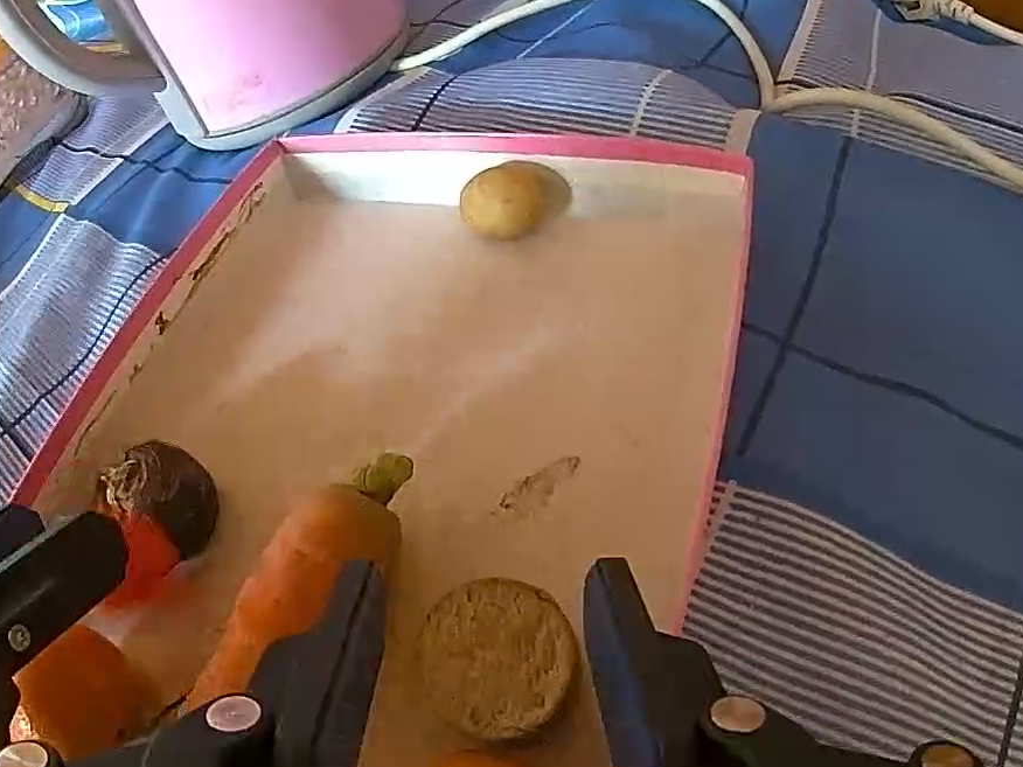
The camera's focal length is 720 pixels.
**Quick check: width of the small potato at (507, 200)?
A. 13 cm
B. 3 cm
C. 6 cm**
B

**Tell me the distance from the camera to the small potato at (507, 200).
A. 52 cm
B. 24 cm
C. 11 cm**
B

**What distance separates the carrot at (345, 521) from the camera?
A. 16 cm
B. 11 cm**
A

